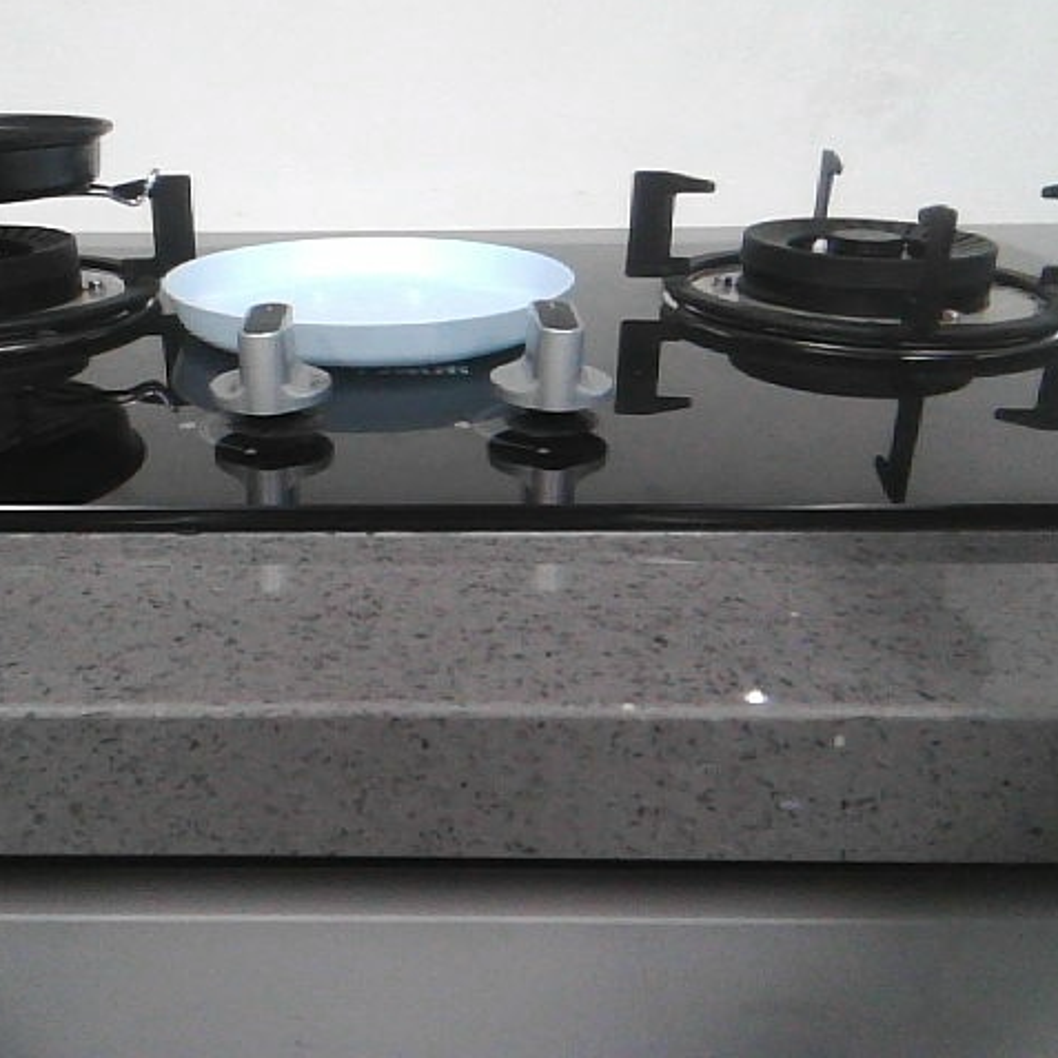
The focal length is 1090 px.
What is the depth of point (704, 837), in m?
0.243
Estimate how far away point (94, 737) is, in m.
0.235
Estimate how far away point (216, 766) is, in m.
0.238
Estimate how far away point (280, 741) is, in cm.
23.6
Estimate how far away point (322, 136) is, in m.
0.764
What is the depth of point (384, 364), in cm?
42.3
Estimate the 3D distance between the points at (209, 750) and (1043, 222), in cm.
78.5
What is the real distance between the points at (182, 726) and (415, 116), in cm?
61.8
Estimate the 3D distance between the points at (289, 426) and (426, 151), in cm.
46.6
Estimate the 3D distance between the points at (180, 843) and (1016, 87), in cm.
78.2
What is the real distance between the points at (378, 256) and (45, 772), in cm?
39.8
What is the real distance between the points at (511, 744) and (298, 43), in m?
0.638
